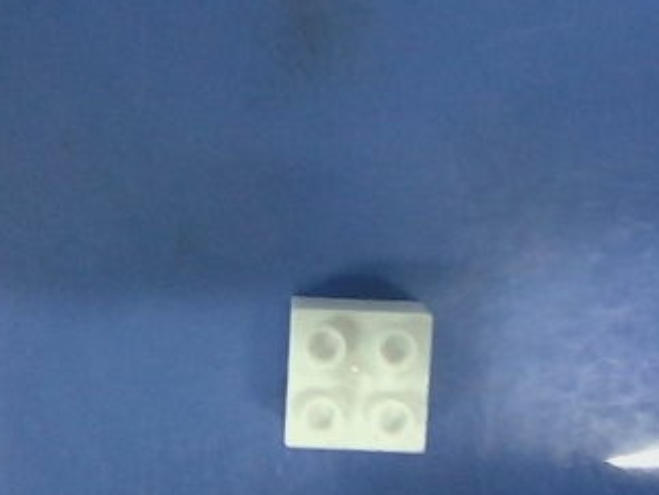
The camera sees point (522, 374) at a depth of 0.262 m.
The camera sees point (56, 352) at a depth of 0.256 m.
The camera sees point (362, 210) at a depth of 0.255 m.
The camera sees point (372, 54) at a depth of 0.250 m.
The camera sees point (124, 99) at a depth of 0.249 m.
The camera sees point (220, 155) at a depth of 0.252 m.
